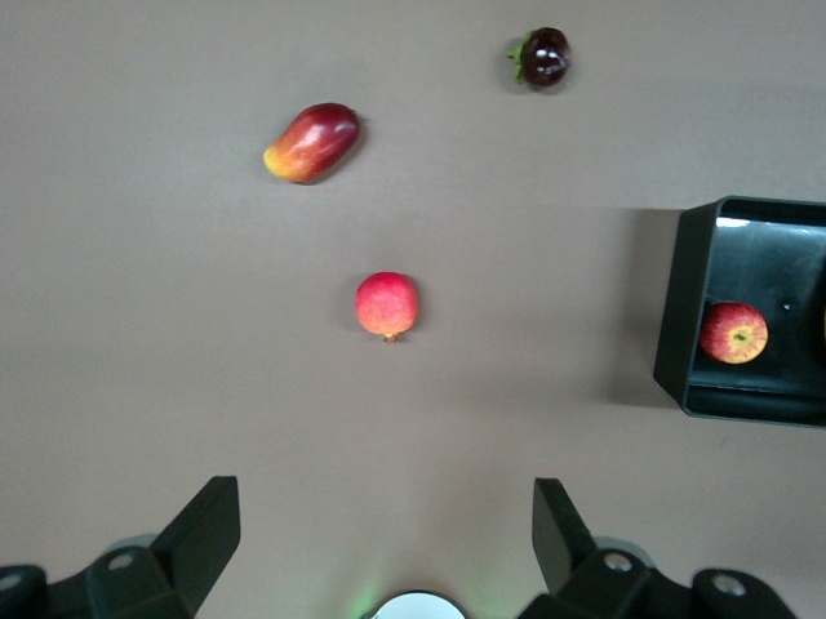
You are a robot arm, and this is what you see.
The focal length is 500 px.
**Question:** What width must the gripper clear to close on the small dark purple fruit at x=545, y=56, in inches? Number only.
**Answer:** 2.2

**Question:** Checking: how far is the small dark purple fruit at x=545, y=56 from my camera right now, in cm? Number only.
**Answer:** 54.7

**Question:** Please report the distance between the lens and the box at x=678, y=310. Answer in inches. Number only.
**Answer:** 23.3

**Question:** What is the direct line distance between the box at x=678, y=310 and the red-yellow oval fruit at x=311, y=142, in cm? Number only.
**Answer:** 47.3

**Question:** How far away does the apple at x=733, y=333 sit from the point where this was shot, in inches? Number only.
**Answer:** 22.4

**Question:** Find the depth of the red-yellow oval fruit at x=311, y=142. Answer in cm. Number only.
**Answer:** 57.2

